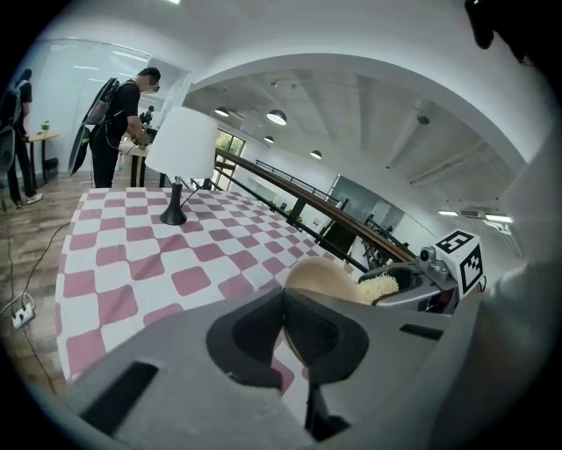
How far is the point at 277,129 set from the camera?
6.660 meters

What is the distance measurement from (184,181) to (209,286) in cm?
256.6

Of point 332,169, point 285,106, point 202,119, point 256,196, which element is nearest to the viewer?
point 202,119

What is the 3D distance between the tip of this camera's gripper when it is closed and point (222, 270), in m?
0.299

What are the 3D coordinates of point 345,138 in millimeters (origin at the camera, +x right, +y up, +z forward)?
(2788, 3708, 4856)

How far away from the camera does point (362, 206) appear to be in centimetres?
624.3

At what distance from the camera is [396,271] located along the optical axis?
17.0cm

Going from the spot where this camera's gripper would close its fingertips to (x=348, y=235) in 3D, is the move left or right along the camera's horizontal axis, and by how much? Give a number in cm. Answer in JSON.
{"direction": "right", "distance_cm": 331.9}

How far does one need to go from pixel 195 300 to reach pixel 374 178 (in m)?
7.412

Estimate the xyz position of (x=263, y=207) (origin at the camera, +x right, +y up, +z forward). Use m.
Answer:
(-0.125, 0.115, 0.948)

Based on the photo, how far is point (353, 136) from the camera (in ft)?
14.447

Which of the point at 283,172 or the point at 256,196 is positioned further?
the point at 283,172

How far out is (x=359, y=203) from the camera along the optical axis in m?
6.261

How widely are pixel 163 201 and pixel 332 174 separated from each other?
23.393 feet

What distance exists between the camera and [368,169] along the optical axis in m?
5.492

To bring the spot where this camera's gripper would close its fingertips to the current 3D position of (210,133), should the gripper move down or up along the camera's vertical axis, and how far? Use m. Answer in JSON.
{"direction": "up", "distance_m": 0.304}

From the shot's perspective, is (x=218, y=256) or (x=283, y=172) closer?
(x=218, y=256)

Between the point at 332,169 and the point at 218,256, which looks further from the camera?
the point at 332,169

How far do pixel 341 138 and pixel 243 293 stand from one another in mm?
6789

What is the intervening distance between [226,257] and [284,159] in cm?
793.7

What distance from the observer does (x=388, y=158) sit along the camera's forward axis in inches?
170.37

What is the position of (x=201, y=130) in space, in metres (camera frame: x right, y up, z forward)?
(-0.206, 0.242, 0.271)

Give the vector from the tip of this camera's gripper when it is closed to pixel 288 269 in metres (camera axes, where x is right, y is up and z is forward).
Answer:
(0.019, -0.117, 0.371)

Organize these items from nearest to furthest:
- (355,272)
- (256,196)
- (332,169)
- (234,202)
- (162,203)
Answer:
(162,203), (355,272), (234,202), (256,196), (332,169)

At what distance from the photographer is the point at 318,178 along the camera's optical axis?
22.149 ft

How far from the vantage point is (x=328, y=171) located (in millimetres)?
6416

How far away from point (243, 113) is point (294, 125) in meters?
2.511
